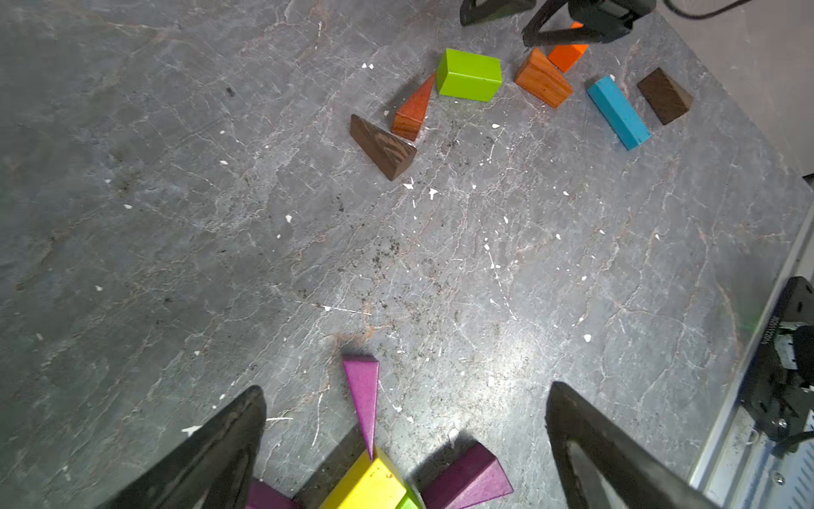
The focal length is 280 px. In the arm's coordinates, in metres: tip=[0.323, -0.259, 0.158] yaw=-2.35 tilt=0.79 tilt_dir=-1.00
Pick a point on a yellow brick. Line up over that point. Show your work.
Yellow brick: pixel (371, 485)
Spot straight below the gripper: (372, 369)
Error right in the picture ≈ 0.001 m
Error up in the picture ≈ -0.065 m
Picture right, in the arm's axes = (cos(yaw), sin(yaw)) = (cos(-2.35), sin(-2.35)) = (-0.703, -0.711)
Picture up, in the arm's axes = (-sin(yaw), cos(yaw)) = (0.711, -0.703)
Move = error right × picture right + error up × picture up = 0.001 × (-0.703, -0.711) + (-0.065) × (0.711, -0.703) = (-0.047, 0.045) m
Goal = tip + move = (0.323, -0.259) + (-0.047, 0.045) = (0.276, -0.214) m
Distance to move = √((-0.047)² + 0.045²) = 0.065 m
Lined up to begin with (within 0.02 m)? 0.065 ≥ 0.02, so no
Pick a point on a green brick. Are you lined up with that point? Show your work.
Green brick: pixel (470, 76)
Spot straight below the gripper: (372, 369)
Error right in the picture ≈ 0.090 m
Error up in the picture ≈ 0.252 m
Picture right, in the arm's axes = (cos(yaw), sin(yaw)) = (cos(-2.35), sin(-2.35)) = (-0.703, -0.711)
Picture up, in the arm's axes = (-sin(yaw), cos(yaw)) = (0.711, -0.703)
Move = error right × picture right + error up × picture up = 0.090 × (-0.703, -0.711) + 0.252 × (0.711, -0.703) = (0.116, -0.241) m
Goal = tip + move = (0.323, -0.259) + (0.116, -0.241) = (0.439, -0.500) m
Distance to move = √(0.116² + (-0.241)²) = 0.267 m
Lined up (within 0.02 m)? 0.267 ≥ 0.02, so no
